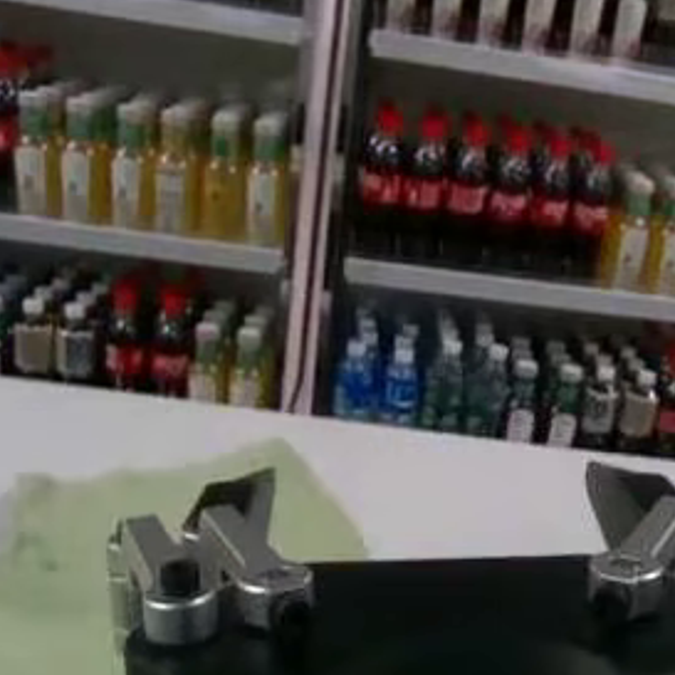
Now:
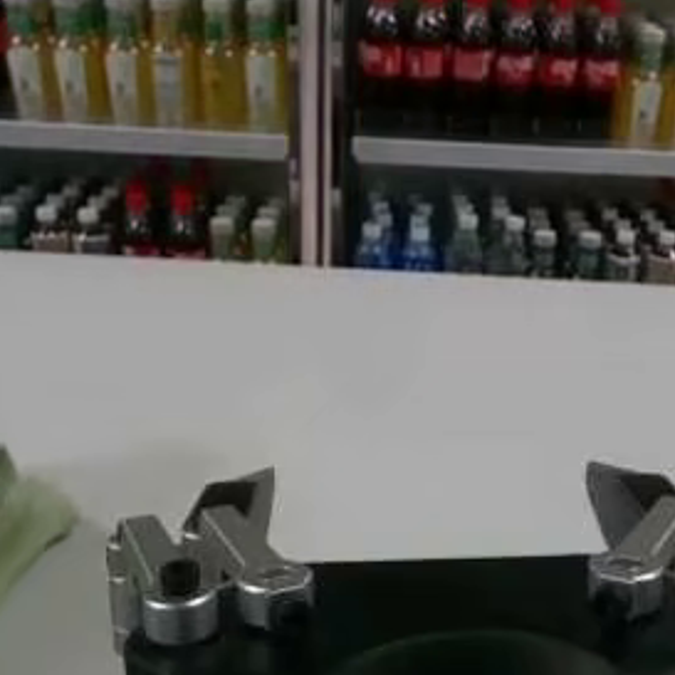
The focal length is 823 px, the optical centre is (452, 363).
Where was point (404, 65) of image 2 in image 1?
[402, 194]
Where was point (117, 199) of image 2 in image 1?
[106, 296]
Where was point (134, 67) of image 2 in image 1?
[138, 175]
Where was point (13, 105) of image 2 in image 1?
[14, 199]
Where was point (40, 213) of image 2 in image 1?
[27, 305]
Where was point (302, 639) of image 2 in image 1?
on the gripper
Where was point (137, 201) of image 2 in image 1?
[125, 300]
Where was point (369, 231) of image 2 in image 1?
[353, 348]
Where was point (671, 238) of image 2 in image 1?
[650, 378]
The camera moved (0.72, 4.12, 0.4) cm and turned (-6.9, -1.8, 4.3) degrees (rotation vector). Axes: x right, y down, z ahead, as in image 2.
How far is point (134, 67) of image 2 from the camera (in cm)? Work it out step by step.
In image 1: (138, 175)
Lens distortion: small
Without the rotation = (138, 175) rotated by (6.9, 1.8, -4.3) degrees = (140, 94)
Parallax in y = 94 - 67 = 27 px
Pixels from centre = 94 - 363 = -269 px
Depth = (focal length · move down - pixels from centre · move ahead) / parallax = (823 · 4.12 - (-269) · 0.4) / 27 = (3390.76 - (-107.6)) / 27 = 3498.36 / 27 = 129.6 cm
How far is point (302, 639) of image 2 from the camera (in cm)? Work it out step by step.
In image 1: it moves with the camera, so can't triangulate
Estimated depth ≈ 14.9 cm
